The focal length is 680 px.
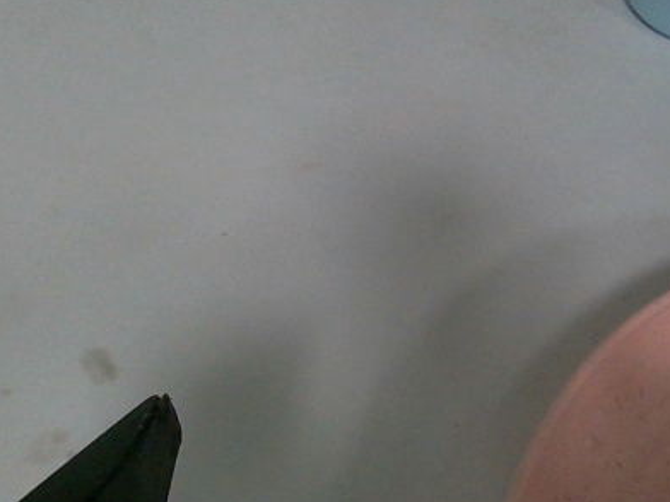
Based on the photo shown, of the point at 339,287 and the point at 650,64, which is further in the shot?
the point at 650,64

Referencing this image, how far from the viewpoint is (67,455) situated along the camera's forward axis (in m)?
0.192

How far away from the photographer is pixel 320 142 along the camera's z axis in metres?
0.244

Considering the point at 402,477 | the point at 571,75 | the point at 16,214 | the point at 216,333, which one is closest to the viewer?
the point at 402,477

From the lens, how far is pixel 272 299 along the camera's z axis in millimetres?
214

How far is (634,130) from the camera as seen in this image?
0.242 meters

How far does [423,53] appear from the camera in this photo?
0.264 metres

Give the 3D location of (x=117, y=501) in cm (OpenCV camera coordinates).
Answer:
(-2.6, 3.0, 8.3)

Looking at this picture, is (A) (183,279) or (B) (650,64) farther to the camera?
(B) (650,64)

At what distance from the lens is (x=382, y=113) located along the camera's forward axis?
0.250 meters

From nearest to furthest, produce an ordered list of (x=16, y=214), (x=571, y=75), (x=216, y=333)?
(x=216, y=333) → (x=16, y=214) → (x=571, y=75)

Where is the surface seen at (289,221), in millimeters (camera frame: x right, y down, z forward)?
(-15, -10, 228)

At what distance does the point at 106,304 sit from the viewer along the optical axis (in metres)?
0.215

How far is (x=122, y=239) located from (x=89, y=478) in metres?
0.154

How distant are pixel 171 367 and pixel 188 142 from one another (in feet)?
0.277

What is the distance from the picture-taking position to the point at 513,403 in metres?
0.195

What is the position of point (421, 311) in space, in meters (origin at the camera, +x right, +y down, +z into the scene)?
(0.027, 0.019, 0.210)

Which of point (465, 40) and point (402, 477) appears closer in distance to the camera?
point (402, 477)

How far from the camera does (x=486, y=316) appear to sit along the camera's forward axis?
0.683 feet

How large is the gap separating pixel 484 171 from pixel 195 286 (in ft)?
0.343

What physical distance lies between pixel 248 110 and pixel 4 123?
0.288ft

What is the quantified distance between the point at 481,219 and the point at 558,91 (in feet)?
0.219
